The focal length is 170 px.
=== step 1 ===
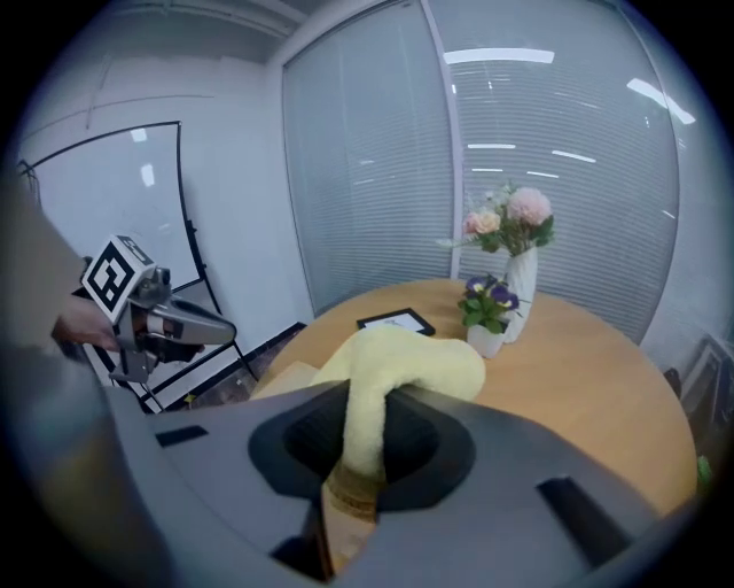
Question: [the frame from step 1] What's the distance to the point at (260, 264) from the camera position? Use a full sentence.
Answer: The camera is separated from the point at (260, 264) by 1216mm.

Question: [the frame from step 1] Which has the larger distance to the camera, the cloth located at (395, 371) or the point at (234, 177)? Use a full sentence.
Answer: Between the cloth located at (395, 371) and the point at (234, 177), the one lying at greater depth is the point at (234, 177).

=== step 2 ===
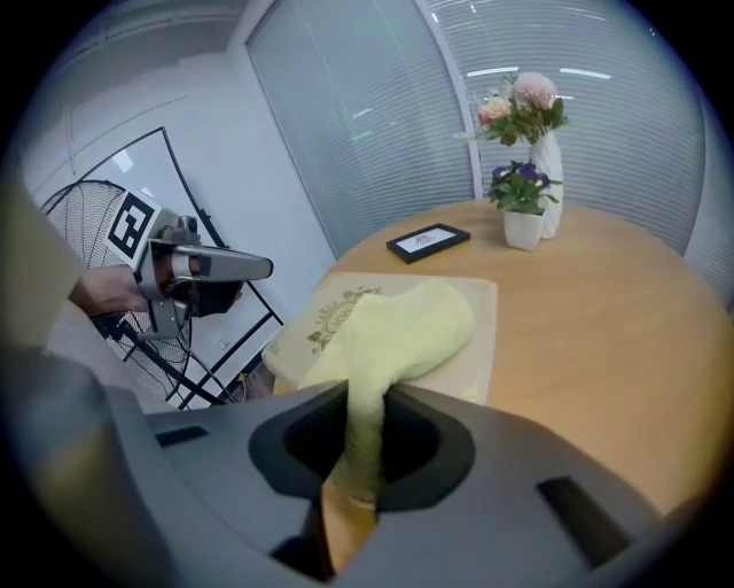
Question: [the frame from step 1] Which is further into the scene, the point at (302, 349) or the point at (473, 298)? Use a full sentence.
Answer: Between the point at (473, 298) and the point at (302, 349), the one that lies farther from the camera is the point at (302, 349).

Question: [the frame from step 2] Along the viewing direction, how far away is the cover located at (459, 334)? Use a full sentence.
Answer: The cover located at (459, 334) lies at roughly 114mm from the camera.

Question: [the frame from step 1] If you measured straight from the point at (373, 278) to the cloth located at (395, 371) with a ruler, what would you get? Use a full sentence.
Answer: The distance separating the point at (373, 278) and the cloth located at (395, 371) is roughly 907mm.

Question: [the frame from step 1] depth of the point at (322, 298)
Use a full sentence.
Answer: The distance from the camera to the point at (322, 298) is 1307mm.

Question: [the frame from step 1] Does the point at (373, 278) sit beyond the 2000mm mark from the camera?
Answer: no

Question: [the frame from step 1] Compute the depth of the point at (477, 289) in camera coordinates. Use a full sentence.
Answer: The z-distance from the camera to the point at (477, 289) is 269mm.

